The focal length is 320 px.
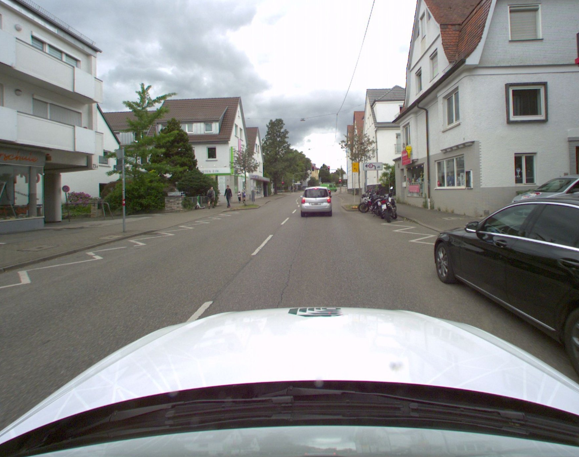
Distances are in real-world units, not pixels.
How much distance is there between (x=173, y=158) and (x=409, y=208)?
65.2ft

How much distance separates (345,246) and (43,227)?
44.5ft

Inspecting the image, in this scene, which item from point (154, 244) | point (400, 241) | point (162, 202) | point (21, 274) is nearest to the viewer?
point (21, 274)

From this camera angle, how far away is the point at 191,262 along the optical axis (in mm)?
7142

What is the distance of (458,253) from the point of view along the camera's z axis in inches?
178

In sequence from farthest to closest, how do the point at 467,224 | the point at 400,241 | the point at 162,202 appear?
the point at 162,202, the point at 400,241, the point at 467,224

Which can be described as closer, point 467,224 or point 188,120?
point 467,224

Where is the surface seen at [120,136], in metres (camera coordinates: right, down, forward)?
(-19.36, -10.54, 37.36)

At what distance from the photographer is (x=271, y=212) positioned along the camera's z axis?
2068 cm

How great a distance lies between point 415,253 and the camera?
732 centimetres

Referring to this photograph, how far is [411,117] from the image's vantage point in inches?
761

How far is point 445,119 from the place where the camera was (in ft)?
47.7

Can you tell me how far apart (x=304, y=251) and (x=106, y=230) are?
31.3 feet

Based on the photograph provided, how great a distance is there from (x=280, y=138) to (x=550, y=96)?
68382 millimetres

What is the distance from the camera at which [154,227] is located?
14.6m

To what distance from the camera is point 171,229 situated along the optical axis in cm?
1422

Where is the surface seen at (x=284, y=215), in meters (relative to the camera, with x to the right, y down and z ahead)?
(-0.27, -0.73, 18.00)

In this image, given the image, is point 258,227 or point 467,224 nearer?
point 467,224

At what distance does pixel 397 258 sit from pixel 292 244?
113 inches

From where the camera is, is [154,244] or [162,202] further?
[162,202]

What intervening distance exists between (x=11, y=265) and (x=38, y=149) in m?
9.26

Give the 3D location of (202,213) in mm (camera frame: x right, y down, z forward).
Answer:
(-5717, -1063, 21856)

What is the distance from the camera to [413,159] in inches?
771
